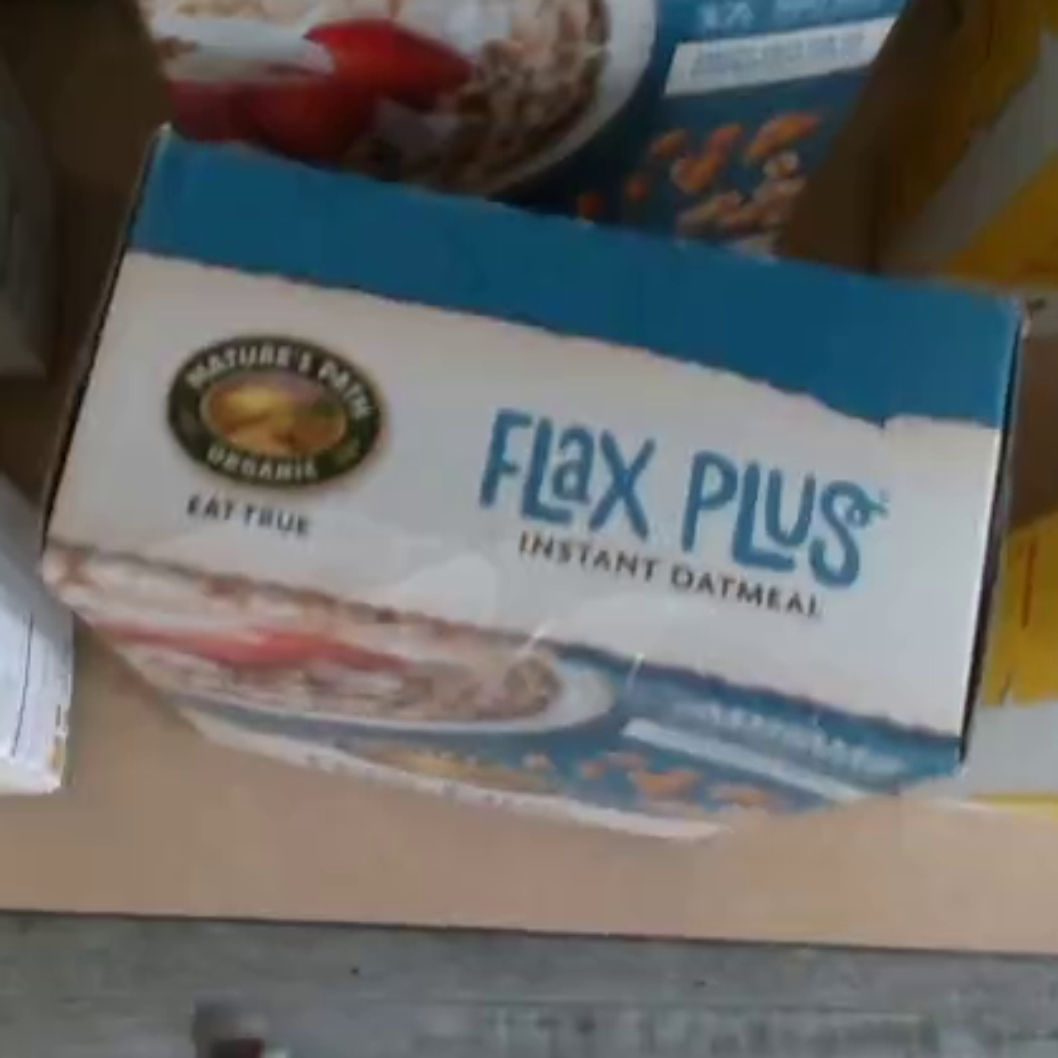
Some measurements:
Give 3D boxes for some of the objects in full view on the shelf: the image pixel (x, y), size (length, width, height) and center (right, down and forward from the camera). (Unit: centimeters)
- blue white oatmeal box: [455, 496], [12.0, 7.6, 20.6], [-0.9, 1.2, 30.1] cm

